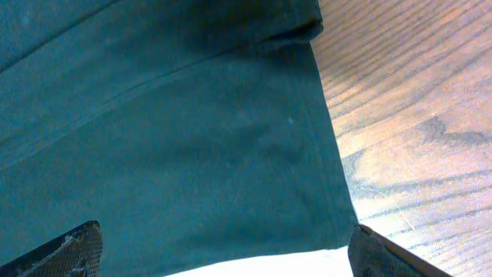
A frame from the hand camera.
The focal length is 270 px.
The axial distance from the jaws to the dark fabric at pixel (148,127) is 13.5 cm.
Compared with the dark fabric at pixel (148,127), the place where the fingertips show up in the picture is lower.
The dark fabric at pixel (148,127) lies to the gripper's left.
